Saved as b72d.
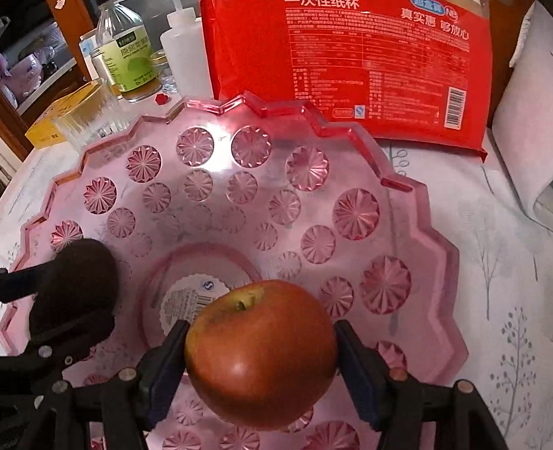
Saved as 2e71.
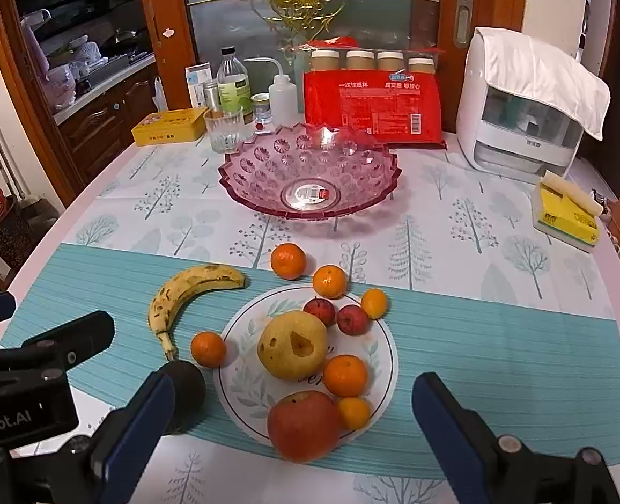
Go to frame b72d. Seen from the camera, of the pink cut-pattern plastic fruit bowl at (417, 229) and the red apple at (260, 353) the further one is the pink cut-pattern plastic fruit bowl.
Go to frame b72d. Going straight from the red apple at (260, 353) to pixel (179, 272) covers eleven centimetres.
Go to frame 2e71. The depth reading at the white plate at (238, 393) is thirty-two centimetres.
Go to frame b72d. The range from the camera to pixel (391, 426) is five centimetres.
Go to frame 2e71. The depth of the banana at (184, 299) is thirty-nine centimetres.
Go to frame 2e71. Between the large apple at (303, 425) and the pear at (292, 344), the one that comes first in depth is the large apple.
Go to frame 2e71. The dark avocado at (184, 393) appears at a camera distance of twenty-seven centimetres.
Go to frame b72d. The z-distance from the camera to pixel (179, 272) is seventeen centimetres.
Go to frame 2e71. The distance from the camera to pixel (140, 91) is one hundred fifty-eight centimetres.
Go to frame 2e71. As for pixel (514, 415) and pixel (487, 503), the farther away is pixel (514, 415).
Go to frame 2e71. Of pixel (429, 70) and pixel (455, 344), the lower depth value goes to pixel (455, 344).
